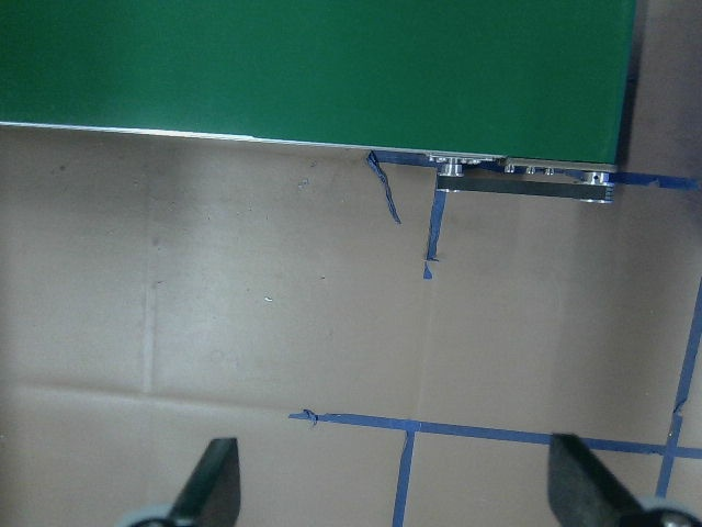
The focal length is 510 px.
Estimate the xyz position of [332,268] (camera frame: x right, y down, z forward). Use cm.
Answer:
(-1.8, 0.4, 45.0)

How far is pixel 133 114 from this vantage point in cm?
36.4

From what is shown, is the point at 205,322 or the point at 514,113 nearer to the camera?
the point at 514,113

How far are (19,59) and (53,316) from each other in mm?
223

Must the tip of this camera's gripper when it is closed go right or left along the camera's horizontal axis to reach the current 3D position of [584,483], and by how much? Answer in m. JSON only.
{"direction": "right", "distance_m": 0.044}

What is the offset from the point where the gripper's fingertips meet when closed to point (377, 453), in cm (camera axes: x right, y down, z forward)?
(1.1, 12.0, 31.6)

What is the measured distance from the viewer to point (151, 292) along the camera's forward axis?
0.46 meters

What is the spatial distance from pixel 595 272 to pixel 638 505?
0.36 m

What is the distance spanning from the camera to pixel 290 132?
1.189ft

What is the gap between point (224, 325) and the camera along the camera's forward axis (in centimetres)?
46.2

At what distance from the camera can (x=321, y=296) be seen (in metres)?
0.46

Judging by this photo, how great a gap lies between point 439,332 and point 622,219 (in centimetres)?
18.3

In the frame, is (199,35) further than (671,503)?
No

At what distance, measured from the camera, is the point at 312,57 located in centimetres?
35.6

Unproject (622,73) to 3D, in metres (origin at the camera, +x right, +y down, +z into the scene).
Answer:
(0.186, -0.132, 0.351)

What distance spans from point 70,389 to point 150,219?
7.14 inches

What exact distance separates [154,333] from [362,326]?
19.0 centimetres

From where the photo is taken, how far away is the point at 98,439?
484 mm

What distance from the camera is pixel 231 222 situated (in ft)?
1.47

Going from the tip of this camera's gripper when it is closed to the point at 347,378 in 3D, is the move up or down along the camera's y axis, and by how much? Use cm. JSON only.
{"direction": "down", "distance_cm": 4.7}

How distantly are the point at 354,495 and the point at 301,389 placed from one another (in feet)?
0.38

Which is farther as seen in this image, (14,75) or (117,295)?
(117,295)

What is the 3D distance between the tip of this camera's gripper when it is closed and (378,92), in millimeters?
265

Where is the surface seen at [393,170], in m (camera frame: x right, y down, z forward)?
(0.034, -0.079, 0.435)

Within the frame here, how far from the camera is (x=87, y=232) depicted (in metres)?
0.45
